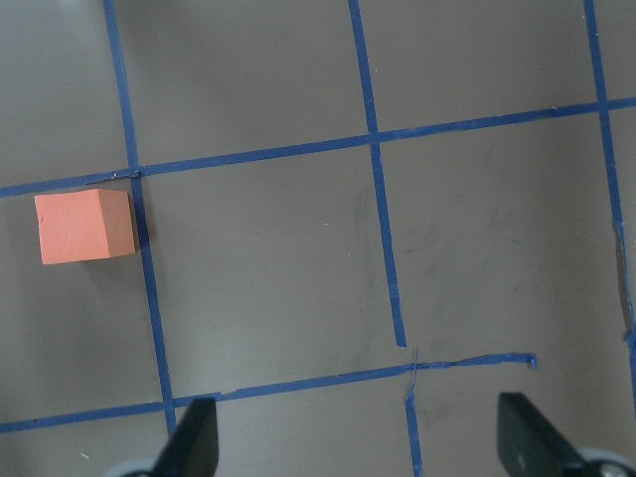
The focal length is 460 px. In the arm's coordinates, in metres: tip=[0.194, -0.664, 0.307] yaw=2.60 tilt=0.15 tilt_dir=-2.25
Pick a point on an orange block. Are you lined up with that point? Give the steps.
Orange block: at (86, 224)
Where the gripper would land: (329, 309)
Error right in the image ≈ -0.213 m
Error up in the image ≈ 0.086 m
Image right, in the arm's axes = (cos(yaw), sin(yaw)) = (cos(2.60), sin(2.60)) = (-0.857, 0.516)
Image up, in the arm's axes = (-sin(yaw), cos(yaw)) = (-0.516, -0.857)
Move = error right × image right + error up × image up = -0.213 × (-0.857, 0.516) + 0.086 × (-0.516, -0.857) = (0.138, -0.184) m
Target = tip + move = (0.194, -0.664) + (0.138, -0.184) = (0.332, -0.848) m
Distance to move = √(0.138² + (-0.184)²) = 0.230 m
Lined up (within 0.02 m)? 0.230 ≥ 0.02, so no
